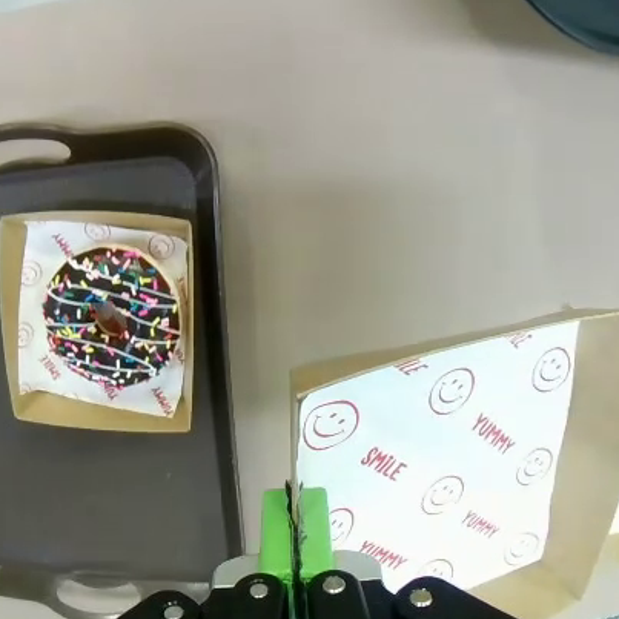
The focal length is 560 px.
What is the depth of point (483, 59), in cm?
32.8
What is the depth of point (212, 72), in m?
0.332
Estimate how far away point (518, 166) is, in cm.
35.2
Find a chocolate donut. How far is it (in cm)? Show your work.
Position in the image: (112, 312)
Edges: (62, 266), (162, 366)
Size in pixels = sqrt((162 - 62)**2 + (366 - 266)**2) = 141 px
True size ~ 9.2 cm
Distance from the camera = focal length * true size / size in pixels = 560 * 9.2 / 141 = 36.5 cm
